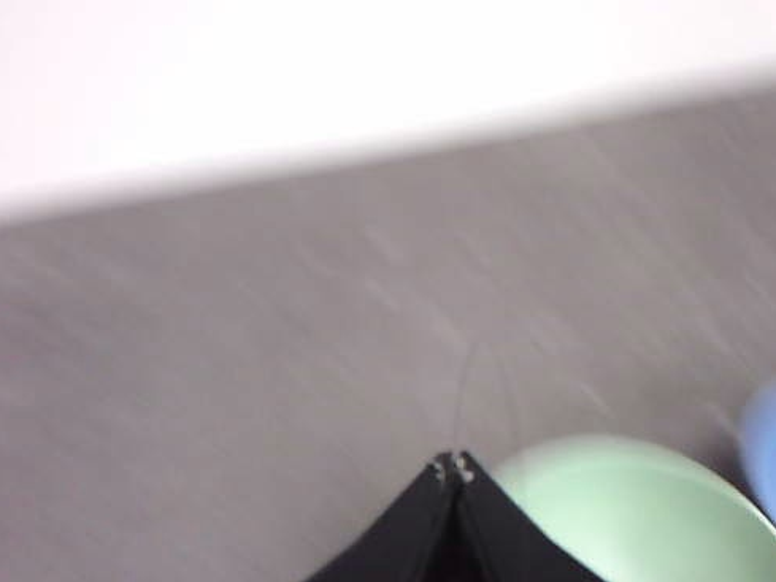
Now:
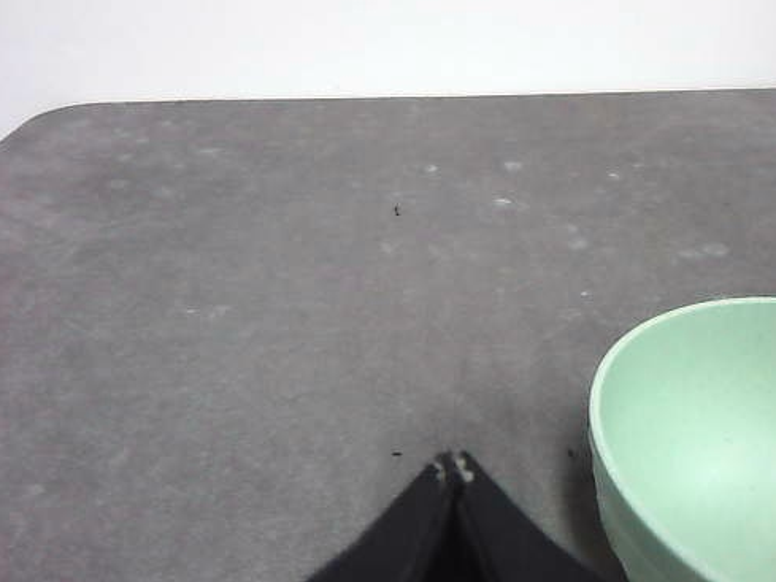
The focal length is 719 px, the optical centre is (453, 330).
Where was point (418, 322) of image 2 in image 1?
[333, 452]
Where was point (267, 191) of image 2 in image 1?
[180, 319]
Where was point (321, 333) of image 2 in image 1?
[255, 478]
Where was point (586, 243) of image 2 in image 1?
[461, 339]
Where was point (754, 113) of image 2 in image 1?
[596, 158]
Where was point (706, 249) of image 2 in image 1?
[557, 332]
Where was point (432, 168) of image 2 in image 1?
[324, 269]
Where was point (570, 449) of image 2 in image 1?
hidden
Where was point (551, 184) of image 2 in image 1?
[428, 273]
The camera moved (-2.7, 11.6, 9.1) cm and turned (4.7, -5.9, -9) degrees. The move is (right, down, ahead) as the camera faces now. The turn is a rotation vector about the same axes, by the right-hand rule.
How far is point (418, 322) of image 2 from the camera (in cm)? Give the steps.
Same point in image 1: (333, 452)
Lens distortion: small
With the camera's turn undone = (333, 452) rotated by (-4.7, 5.9, 9) degrees = (384, 497)
Disparity in y = 497 − 322 = 175 px
Pixels from centre = 497 − 330 = 167 px
Depth = (focal length × move down − pixels from centre × move ahead) ÷ disparity = (719 × 11.6 − 167 × 9.1) ÷ 175 = (8340.4 − 1519.7) ÷ 175 = 6820.7 ÷ 175 = 39.0 cm
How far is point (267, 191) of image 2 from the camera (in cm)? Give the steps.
Same point in image 1: (180, 319)
Lens distortion: small
With the camera's turn undone = (180, 319) rotated by (-4.7, 5.9, 9) degrees = (262, 342)
Disparity in y = 342 − 191 = 151 px
Pixels from centre = 342 − 330 = 12 px
Depth = (focal length × move down − pixels from centre × move ahead) ÷ disparity = (719 × 11.6 − 12 × 9.1) ÷ 151 = (8340.4 − 109.2) ÷ 151 = 8231.2 ÷ 151 = 54.5 cm
